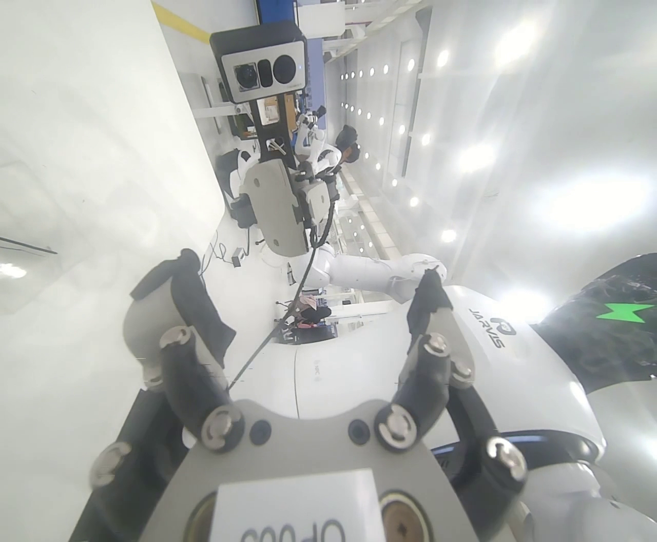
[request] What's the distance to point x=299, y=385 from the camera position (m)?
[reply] 0.349 m
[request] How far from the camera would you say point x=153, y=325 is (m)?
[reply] 0.083 m
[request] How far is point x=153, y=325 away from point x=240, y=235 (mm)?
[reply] 2507 mm
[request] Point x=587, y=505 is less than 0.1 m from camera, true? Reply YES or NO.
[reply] NO
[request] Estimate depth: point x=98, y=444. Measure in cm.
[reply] 23.9 cm
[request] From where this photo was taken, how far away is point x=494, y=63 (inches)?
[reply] 124.8 in
